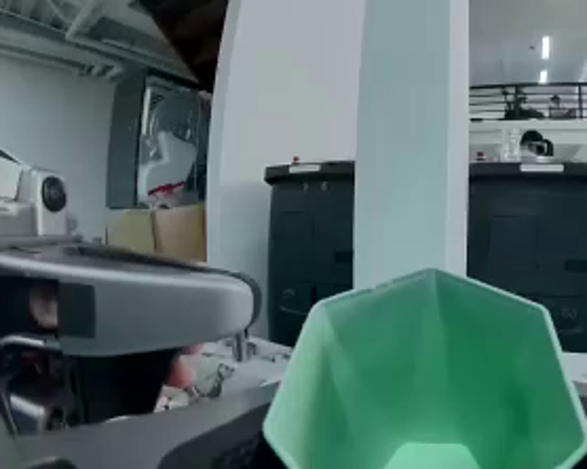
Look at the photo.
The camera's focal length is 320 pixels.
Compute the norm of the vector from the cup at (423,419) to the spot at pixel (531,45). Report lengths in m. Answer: Roughly 6.97m
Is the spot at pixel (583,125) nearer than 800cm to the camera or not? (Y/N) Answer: Y
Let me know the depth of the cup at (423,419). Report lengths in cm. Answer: Roughly 11cm
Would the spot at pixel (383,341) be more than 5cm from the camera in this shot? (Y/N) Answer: Y
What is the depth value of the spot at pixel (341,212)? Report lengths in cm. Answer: Roughly 110cm
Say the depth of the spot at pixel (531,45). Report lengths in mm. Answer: Roughly 4266mm
